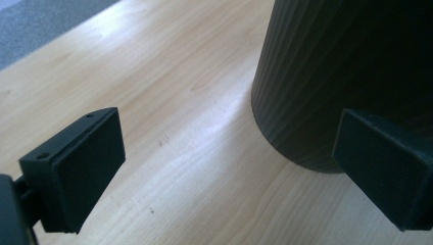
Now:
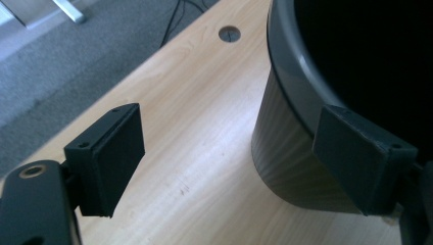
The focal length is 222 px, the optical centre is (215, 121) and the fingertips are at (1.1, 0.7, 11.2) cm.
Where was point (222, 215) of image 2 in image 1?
[209, 174]
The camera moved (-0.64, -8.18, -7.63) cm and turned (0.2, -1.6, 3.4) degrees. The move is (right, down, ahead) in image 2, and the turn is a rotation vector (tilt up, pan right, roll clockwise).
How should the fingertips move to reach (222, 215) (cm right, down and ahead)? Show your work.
Same point in image 1: (209, 174)
Lens distortion: small
With the camera's turn undone = (209, 174) rotated by (-0.2, 1.6, -3.4) degrees = (218, 175)
Parallax in y = 175 - 215 = -40 px
Pixels from centre = 175 - 121 = 54 px
Depth = (focal length · move down - pixels from centre · move ahead) / parallax = (222 · (-8.18) - 54 · (-7.63)) / (-40) = (-1815.96 - (-412.02)) / (-40) = -1403.94 / (-40) = 35.1 cm
Right of the camera = (x - centre x) · depth / focal length = (222 - 215) · 35.1 / 222 = 1.1 cm
Down from the camera = (y - centre y) · depth / focal length = (215 - 121) · 35.1 / 222 = 14.9 cm
Offset = (right, down, depth) - fingertips = (1.1, 14.9, 35.1) - (1.1, 0.7, 11.2) = (0.0, 14.2, 23.9) cm
Would closing now pinch that exact spot? no
